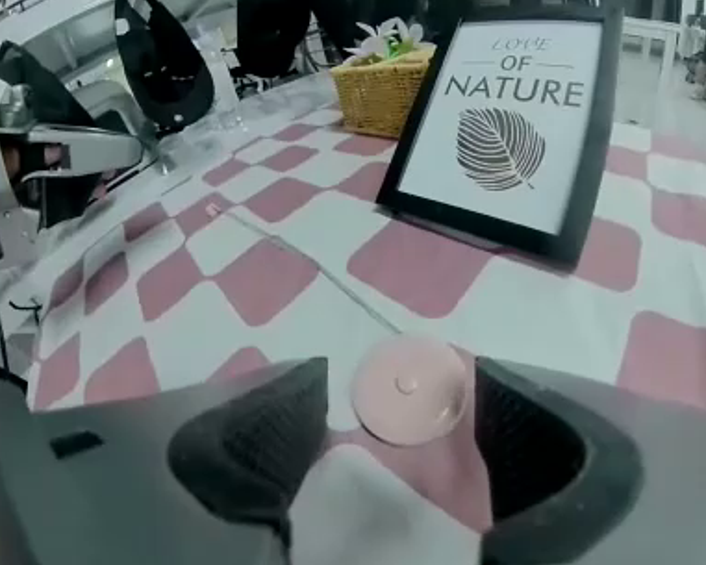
[request] Point (462, 125) — depth? (Unit: cm) Use a full sentence.
[reply] The distance from the camera to point (462, 125) is 17.3 centimetres.
[request] Estimate depth: point (549, 128). (Unit: cm) Use a full sentence.
[reply] Point (549, 128) appears at a camera distance of 13.3 centimetres.
[request] Which is nearer to us in this shot, point (451, 102) or point (310, 10)? Use a full sentence.
[reply] Between point (451, 102) and point (310, 10), the lens is nearest to point (451, 102).
[request] Please estimate how far point (549, 128) lies from point (462, 125). (Unit: cm) Use a full sentence.
[reply] Point (462, 125) lies at a distance from point (549, 128) of about 6.4 centimetres.
[request] Guess how far point (610, 123) is from the lens. (Unit: cm) Use a full sentence.
[reply] Point (610, 123) has a depth from the camera of 10.7 centimetres.
[request] So is point (649, 238) further from the camera than 6 centimetres, would you say? Write 1 for yes and 0 for no.
[reply] 1
[request] Give me the range from the camera to point (593, 315). (Unit: cm) Use a full sentence.
[reply] From the viewpoint of this photo, point (593, 315) is 11.6 centimetres away.
